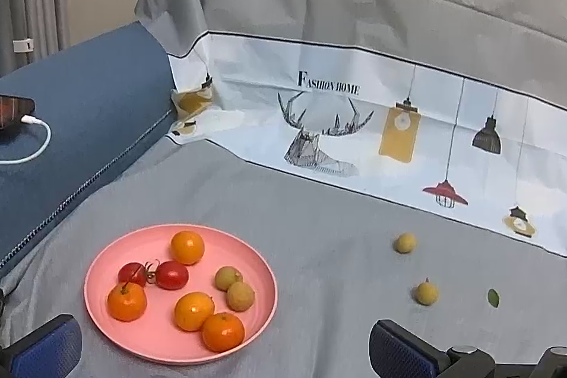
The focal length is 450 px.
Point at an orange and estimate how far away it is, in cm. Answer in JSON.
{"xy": [222, 332], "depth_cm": 40.1}
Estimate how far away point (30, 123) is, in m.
0.445
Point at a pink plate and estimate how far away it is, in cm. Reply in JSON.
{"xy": [152, 337], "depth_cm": 42.2}
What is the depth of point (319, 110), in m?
0.789
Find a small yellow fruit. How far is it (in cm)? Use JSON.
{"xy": [426, 291], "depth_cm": 47.8}
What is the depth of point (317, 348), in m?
0.427
